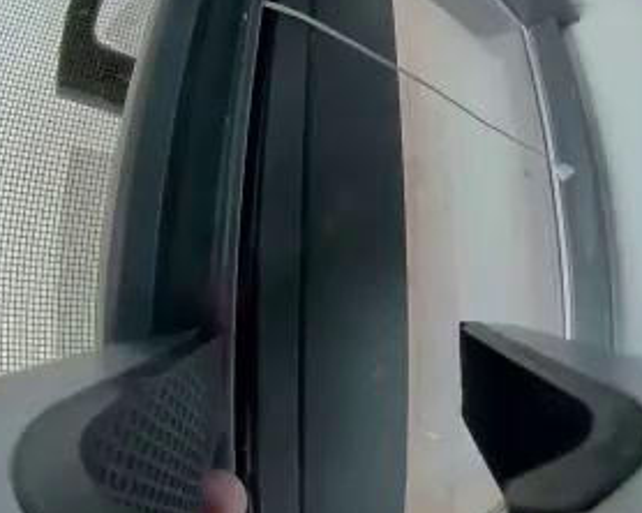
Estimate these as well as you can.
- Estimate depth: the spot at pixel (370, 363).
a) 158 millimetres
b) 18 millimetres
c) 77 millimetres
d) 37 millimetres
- a
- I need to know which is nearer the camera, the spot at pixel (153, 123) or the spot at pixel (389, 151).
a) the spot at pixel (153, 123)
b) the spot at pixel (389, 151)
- a
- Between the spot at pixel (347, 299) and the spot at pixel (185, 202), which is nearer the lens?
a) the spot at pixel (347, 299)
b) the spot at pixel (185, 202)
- b
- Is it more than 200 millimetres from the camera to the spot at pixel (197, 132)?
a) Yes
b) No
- b
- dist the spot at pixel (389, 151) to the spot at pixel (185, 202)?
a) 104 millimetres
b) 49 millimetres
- a
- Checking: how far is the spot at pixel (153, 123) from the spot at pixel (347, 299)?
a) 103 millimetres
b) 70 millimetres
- a
